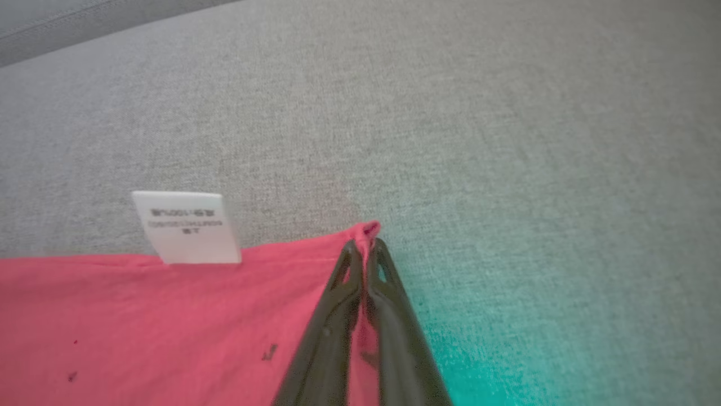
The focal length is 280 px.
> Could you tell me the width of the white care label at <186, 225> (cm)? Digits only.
3.0
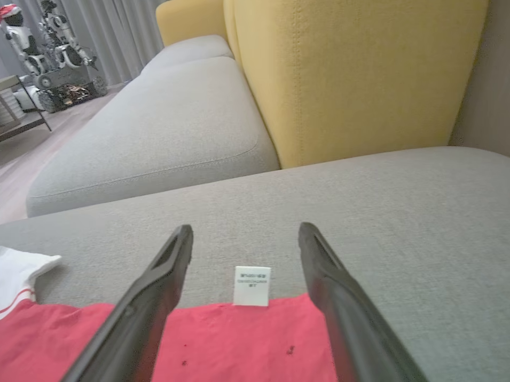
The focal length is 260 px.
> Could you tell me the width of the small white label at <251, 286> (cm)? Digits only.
2.8
